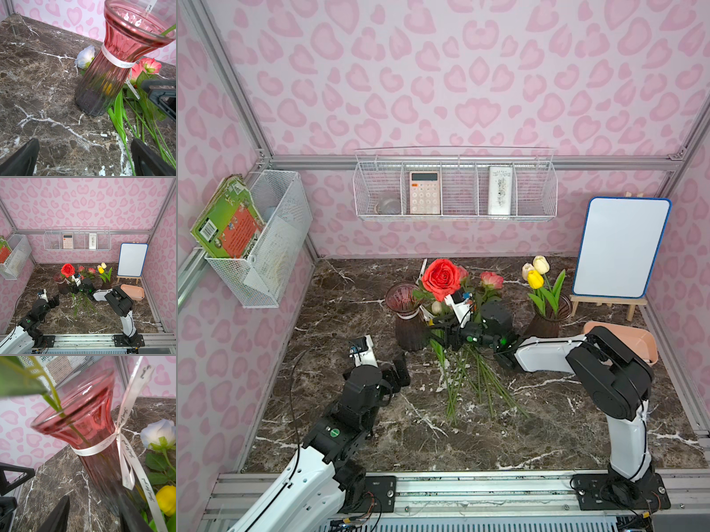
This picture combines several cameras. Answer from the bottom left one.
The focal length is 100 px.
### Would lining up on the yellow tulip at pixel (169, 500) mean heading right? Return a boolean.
true

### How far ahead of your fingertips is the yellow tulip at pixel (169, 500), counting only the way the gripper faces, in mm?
44 mm

